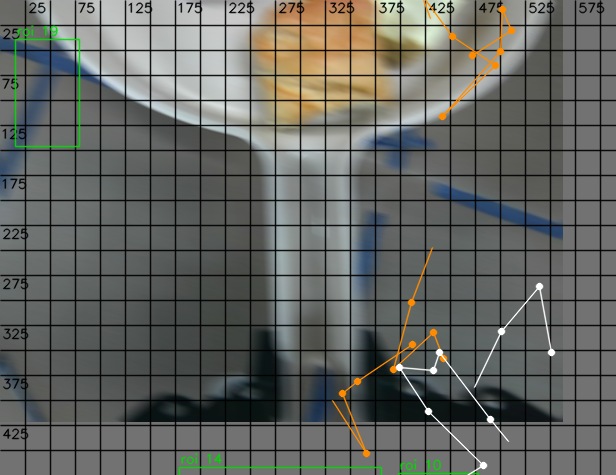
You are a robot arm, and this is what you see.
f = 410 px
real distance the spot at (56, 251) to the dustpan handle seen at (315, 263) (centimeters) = 19
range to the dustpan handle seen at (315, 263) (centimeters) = 15
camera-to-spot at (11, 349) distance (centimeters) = 24
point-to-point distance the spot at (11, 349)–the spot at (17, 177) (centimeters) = 11
